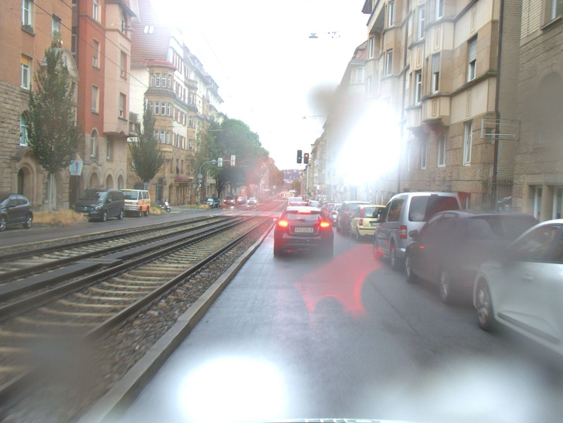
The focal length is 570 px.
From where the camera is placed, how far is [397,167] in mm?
38813

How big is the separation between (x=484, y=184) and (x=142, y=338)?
1712cm

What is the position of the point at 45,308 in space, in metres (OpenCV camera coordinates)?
(-3.40, 1.34, 8.37)

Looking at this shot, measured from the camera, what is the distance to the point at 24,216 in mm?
24761

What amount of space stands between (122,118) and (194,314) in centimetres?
4450

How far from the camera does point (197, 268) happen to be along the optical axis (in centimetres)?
1277

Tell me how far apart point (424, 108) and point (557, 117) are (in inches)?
466

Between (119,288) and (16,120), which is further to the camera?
(16,120)

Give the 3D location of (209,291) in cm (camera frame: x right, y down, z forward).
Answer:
(-123, 130, 979)

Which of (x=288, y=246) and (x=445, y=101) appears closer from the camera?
(x=288, y=246)

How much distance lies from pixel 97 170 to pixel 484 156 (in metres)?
34.2

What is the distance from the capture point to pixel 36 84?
116ft

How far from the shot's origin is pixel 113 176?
2003 inches

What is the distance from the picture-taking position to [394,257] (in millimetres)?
13896

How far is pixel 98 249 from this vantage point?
17.6 metres

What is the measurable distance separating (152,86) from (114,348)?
67.2m

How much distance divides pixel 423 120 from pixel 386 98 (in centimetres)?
1149

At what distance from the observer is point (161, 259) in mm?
15180

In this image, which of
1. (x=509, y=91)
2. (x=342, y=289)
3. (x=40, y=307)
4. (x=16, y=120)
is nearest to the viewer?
(x=40, y=307)

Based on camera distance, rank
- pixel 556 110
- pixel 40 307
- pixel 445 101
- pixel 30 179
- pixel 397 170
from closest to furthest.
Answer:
pixel 40 307 < pixel 556 110 < pixel 445 101 < pixel 30 179 < pixel 397 170

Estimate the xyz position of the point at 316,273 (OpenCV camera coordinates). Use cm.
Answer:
(80, 132, 1281)

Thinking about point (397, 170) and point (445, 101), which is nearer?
point (445, 101)

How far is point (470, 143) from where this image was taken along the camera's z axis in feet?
77.8
